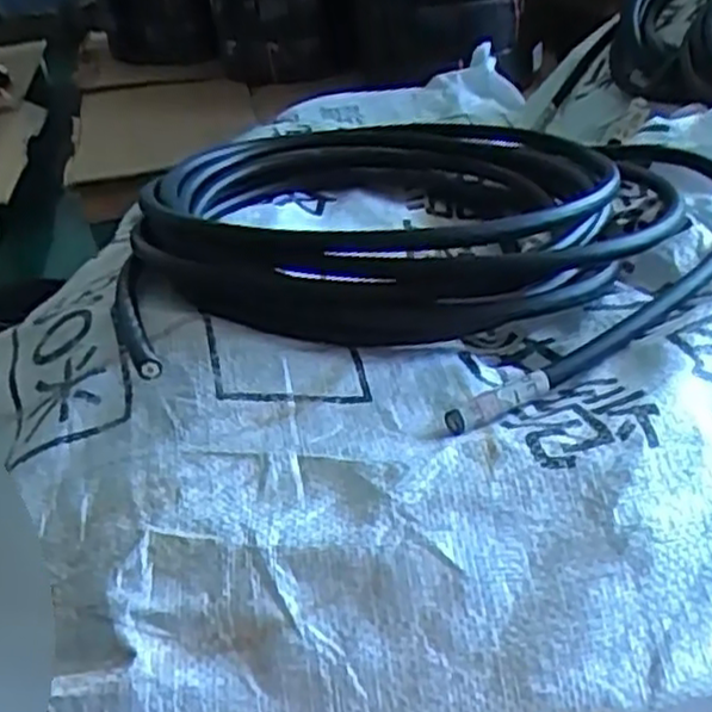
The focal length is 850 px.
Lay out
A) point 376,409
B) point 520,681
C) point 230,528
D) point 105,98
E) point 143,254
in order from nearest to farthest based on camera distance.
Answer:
point 520,681 < point 230,528 < point 376,409 < point 143,254 < point 105,98

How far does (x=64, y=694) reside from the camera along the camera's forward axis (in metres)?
0.31

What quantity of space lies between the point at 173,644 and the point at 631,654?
0.550 ft

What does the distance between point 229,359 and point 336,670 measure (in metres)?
0.16

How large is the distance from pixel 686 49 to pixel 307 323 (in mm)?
489

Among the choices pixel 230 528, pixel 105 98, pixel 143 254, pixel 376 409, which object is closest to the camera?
pixel 230 528

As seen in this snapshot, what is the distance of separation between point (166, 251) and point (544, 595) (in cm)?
26.0

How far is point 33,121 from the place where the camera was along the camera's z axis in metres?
1.92

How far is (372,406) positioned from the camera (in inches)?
15.31

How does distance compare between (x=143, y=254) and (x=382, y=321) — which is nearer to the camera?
(x=382, y=321)

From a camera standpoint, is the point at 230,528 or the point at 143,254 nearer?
the point at 230,528

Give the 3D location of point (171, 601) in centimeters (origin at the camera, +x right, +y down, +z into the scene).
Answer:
(-7.0, 9.3, 32.4)

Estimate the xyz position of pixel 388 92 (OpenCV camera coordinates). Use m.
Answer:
(0.043, -0.349, 1.118)

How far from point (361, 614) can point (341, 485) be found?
54 mm

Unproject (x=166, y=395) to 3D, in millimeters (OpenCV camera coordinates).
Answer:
(-89, 18, 399)

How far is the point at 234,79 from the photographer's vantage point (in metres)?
1.95

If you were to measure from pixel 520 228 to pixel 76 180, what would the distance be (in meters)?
1.32

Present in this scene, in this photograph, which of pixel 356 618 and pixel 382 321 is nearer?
pixel 356 618

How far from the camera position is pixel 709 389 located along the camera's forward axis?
1.162 ft

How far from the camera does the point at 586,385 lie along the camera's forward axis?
0.37 metres

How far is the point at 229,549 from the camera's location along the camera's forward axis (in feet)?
1.08

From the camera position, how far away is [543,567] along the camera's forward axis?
31.7 centimetres

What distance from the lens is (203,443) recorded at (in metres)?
0.38
